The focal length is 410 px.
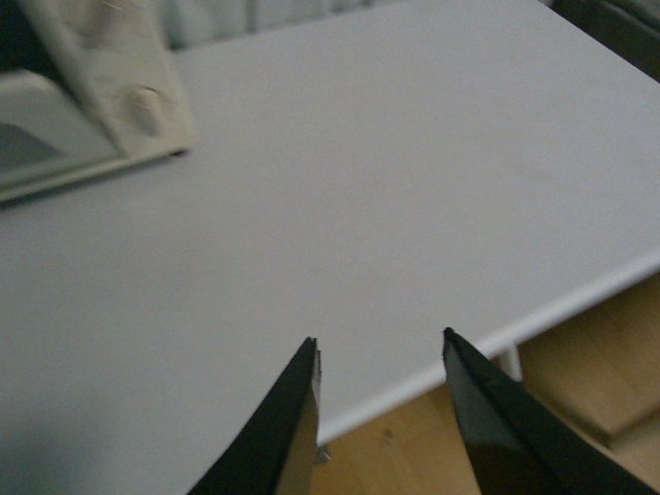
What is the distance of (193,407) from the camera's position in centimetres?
28.6

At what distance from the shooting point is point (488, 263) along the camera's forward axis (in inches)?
13.60

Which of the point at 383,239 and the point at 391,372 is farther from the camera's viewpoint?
the point at 383,239

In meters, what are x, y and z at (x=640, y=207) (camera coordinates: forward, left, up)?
(0.376, -0.287, 0.041)

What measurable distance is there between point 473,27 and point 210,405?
0.547 meters

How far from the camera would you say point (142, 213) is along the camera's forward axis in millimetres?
377

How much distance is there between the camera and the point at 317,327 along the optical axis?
316 millimetres

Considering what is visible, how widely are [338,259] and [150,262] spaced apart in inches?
6.35

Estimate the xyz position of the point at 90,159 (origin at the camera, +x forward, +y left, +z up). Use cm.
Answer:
(35.2, 20.8, 8.1)

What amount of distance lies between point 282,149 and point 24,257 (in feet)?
0.825

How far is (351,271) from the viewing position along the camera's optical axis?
34.2cm

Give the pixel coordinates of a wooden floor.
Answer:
[576,392]

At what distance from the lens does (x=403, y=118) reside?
1.457ft

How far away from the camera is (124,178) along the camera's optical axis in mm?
398

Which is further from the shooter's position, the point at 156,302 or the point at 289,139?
the point at 289,139

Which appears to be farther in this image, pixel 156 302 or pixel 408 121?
pixel 408 121

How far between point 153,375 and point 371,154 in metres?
0.281

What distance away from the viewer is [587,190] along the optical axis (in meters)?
0.388
